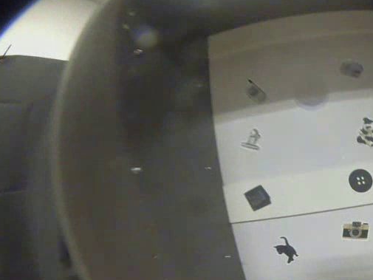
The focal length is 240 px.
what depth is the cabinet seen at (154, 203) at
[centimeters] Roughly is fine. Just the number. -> 28
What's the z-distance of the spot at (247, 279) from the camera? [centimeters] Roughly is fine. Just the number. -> 34
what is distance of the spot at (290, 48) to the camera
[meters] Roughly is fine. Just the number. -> 0.40
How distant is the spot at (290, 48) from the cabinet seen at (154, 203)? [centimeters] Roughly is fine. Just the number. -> 37
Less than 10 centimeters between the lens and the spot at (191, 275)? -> no
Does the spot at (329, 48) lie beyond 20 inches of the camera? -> no
